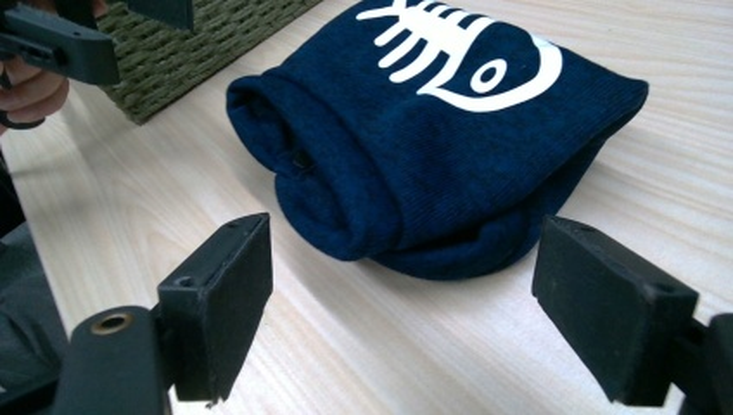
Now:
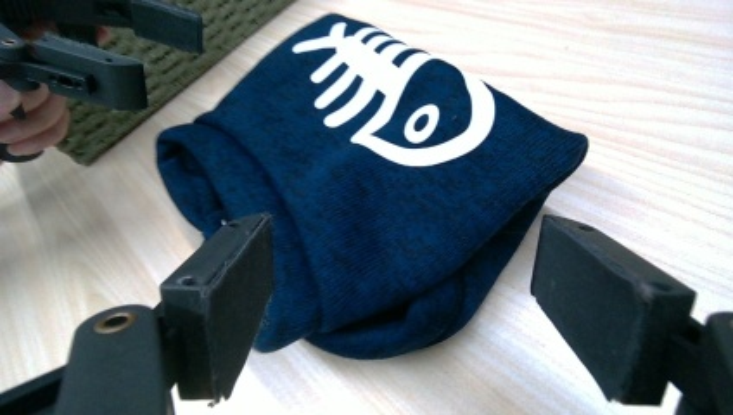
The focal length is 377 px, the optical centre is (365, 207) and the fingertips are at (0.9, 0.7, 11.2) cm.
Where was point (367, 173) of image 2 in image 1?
[437, 116]
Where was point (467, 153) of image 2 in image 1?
[536, 96]
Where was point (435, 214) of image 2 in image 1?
[505, 148]
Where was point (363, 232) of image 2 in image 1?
[437, 164]
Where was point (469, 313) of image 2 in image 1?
[532, 241]
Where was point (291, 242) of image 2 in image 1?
[369, 170]
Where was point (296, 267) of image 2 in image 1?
[377, 188]
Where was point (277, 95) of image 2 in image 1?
[342, 56]
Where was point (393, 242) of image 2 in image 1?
[464, 174]
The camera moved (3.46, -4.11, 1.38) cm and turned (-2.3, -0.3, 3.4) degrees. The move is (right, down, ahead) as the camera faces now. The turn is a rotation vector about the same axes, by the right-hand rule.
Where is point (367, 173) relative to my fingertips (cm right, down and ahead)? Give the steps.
Match in image 1: (437, 116)
Lens distortion: small
Corrected for the turn = (437, 116) rotated by (2.3, 0.3, -3.4) degrees = (434, 95)
Parallax in y = 95 - 173 = -78 px
Pixels from centre = 95 - 207 = -112 px
Depth = (focal length × move down - pixels from centre × move ahead) / parallax = (377 × (-4.11) - (-112) × 1.38) / (-78) = (-1549.47 - (-154.56)) / (-78) = -1394.91 / (-78) = 17.9 cm
Right of the camera = (x - centre x) × depth / focal length = (367 - 365) × 17.9 / 377 = 0.1 cm
Down from the camera = (y - centre y) × depth / focal length = (173 - 207) × 17.9 / 377 = -1.6 cm
From the fingertips = (right, down, depth) - fingertips = (0.1, -1.6, 17.9) - (0.9, 0.7, 11.2) = (-0.8, -2.3, 6.7) cm
Would closing now pinch that exact spot? no
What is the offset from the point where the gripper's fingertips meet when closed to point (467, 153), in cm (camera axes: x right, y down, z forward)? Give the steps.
Match in image 1: (536, 96)
Lens distortion: small
Corrected for the turn = (536, 96) rotated by (2.3, 0.3, -3.4) degrees = (533, 69)
Parallax in y = 69 - 153 = -84 px
Pixels from centre = 69 - 207 = -138 px
Depth = (focal length × move down - pixels from centre × move ahead) / parallax = (377 × (-4.11) - (-138) × 1.38) / (-84) = (-1549.47 - (-190.44)) / (-84) = -1359.03 / (-84) = 16.2 cm
Right of the camera = (x - centre x) × depth / focal length = (467 - 365) × 16.2 / 377 = 4.4 cm
Down from the camera = (y - centre y) × depth / focal length = (153 - 207) × 16.2 / 377 = -2.3 cm
From the fingertips = (right, down, depth) - fingertips = (4.4, -2.3, 16.2) - (0.9, 0.7, 11.2) = (3.5, -3.0, 5.0) cm
Would closing now pinch that exact spot? no
